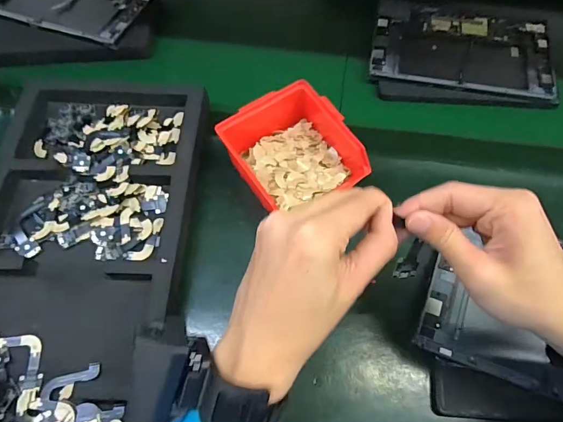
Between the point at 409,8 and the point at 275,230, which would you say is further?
the point at 409,8

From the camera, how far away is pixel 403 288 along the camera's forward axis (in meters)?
0.39

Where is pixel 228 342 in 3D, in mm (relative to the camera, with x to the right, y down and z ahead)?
(-32, 82, 238)

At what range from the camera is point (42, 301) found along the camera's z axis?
0.41m

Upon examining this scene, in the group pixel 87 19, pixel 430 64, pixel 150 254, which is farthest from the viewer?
pixel 87 19

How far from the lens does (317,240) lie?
0.672 ft

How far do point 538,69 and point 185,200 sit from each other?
507mm

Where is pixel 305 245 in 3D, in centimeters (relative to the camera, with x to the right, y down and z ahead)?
(1.4, 1.9, 20.5)

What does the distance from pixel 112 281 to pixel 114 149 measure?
0.539 feet

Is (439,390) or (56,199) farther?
(56,199)

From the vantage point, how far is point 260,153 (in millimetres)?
463

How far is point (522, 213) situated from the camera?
8.97 inches

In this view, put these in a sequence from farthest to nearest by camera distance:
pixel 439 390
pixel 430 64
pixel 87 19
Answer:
pixel 87 19 → pixel 430 64 → pixel 439 390

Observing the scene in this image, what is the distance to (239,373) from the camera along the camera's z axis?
0.23 metres

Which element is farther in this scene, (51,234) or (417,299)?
(51,234)

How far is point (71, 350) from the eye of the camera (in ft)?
1.27

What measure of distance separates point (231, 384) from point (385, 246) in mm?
128

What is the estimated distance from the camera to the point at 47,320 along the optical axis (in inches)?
15.98

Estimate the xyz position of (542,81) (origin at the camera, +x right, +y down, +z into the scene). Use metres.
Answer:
(0.362, -0.179, 0.515)

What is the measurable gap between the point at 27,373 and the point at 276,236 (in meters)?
0.32

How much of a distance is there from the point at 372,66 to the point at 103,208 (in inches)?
15.33

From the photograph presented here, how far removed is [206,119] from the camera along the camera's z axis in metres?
0.50

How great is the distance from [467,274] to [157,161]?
0.37 metres
